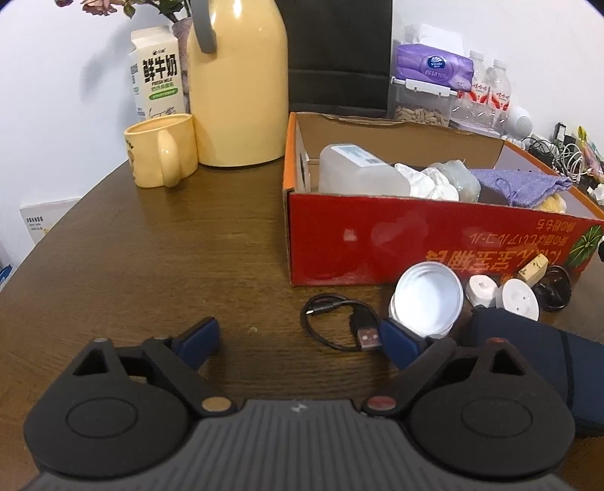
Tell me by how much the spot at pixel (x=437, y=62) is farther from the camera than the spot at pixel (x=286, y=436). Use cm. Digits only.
29.6
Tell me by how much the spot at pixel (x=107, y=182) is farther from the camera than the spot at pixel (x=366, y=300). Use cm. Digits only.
16.9
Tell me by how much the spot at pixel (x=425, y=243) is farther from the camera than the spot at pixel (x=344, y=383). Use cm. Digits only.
2.8
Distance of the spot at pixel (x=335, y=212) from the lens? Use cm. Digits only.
15.0
